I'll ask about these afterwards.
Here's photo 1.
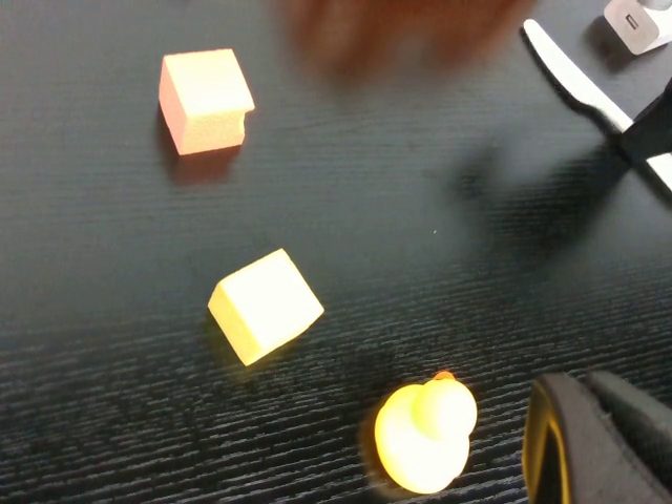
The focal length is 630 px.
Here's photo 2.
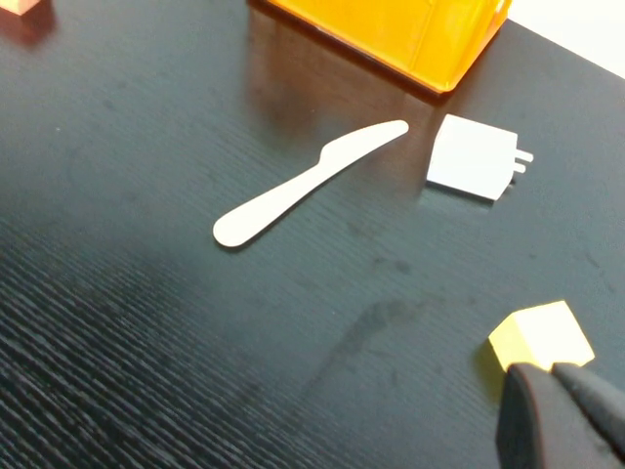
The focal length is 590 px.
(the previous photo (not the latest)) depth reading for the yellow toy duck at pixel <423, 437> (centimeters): 29.9
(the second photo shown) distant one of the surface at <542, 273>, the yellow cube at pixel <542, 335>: surface at <542, 273>
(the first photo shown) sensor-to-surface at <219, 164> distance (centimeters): 36.1
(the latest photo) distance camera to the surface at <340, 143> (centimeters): 42.9
